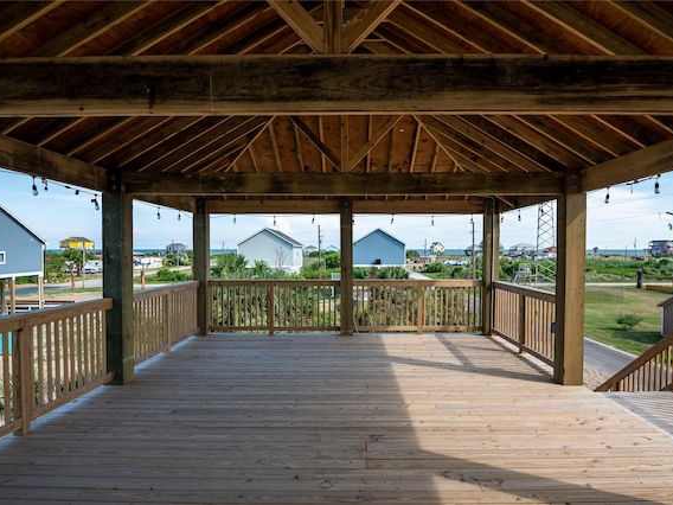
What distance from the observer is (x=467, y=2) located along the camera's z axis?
269cm

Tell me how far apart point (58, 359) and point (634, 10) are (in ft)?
17.2

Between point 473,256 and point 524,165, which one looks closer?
point 524,165

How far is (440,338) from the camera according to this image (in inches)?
260

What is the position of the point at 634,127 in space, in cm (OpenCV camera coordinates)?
(268, -112, 335)

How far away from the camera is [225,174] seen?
5002 millimetres

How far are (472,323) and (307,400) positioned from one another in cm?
418

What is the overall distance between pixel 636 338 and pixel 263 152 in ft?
53.6

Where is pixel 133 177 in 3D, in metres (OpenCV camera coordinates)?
(-2.47, -0.92, 4.75)

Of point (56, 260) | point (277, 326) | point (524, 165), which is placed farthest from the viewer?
point (56, 260)

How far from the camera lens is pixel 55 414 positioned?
3.68 metres

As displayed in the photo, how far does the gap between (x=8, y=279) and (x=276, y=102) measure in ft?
28.6

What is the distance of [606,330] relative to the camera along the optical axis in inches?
637

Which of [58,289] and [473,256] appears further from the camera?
[58,289]

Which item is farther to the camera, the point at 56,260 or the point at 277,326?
the point at 56,260

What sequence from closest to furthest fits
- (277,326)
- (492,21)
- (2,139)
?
1. (492,21)
2. (2,139)
3. (277,326)

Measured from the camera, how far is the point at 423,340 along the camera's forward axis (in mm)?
6432

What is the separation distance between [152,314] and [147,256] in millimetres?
23787

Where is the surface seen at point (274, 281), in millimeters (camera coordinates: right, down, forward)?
(-1113, 524, 6946)

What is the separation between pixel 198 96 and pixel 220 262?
11.3m

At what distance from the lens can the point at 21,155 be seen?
3.36 m

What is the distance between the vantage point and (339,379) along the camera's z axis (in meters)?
4.59

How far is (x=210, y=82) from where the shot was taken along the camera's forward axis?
2.22 metres
